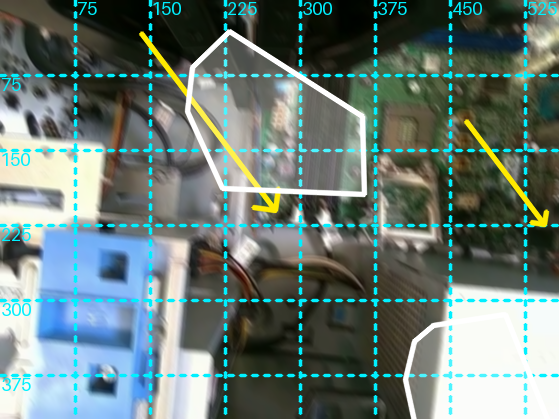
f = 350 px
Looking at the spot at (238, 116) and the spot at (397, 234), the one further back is the spot at (238, 116).
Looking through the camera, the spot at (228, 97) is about 11.8 inches away.
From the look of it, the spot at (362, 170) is 11.1 inches from the camera.
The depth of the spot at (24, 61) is 8.8 inches.
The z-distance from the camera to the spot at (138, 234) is 5.5 inches.
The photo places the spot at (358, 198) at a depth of 11.1 inches.
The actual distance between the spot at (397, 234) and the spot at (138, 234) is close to 7.3 inches.
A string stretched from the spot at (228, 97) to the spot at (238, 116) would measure 0.7 inches.
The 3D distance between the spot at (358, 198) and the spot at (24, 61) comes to 10.0 inches.
